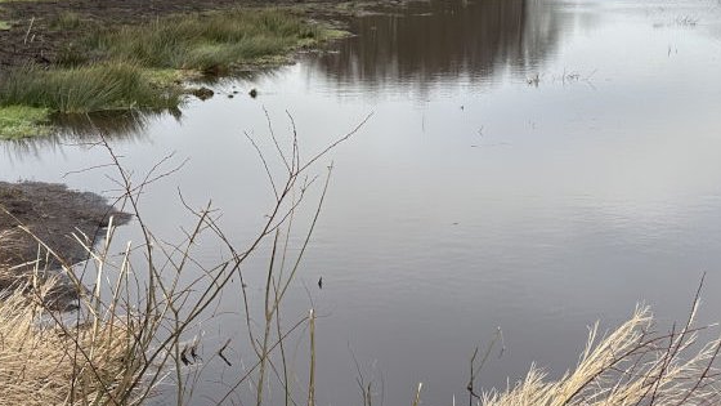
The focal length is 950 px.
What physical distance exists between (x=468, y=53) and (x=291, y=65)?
4.65 metres

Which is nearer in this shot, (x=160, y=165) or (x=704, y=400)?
(x=704, y=400)

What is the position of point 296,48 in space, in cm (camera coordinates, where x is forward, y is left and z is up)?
(2177, 148, 359)

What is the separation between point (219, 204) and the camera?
838cm

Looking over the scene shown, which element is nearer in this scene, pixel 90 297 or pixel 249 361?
pixel 90 297

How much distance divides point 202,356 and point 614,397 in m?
2.49

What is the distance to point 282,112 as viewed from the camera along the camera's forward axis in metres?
13.2

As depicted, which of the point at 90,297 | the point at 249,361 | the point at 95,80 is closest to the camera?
the point at 90,297

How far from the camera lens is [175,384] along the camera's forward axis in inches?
200

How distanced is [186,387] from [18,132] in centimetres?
699

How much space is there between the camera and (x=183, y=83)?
15608 millimetres

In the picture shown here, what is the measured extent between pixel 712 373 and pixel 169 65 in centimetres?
1332

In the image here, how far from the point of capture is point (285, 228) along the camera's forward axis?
794cm

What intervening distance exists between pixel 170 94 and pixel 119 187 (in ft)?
17.0

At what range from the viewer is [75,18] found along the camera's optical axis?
21540 millimetres

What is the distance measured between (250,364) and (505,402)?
6.05ft

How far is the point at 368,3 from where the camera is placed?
38740 mm

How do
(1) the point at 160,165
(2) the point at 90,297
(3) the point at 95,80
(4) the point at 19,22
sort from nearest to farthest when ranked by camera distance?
1. (2) the point at 90,297
2. (1) the point at 160,165
3. (3) the point at 95,80
4. (4) the point at 19,22

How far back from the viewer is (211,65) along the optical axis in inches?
673

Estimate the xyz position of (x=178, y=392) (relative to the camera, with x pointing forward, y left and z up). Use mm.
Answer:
(4716, 901, -931)

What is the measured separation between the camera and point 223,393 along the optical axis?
16.1 feet

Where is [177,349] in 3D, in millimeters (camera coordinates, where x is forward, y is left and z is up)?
(4367, 843, -670)

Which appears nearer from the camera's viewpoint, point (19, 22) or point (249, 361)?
point (249, 361)
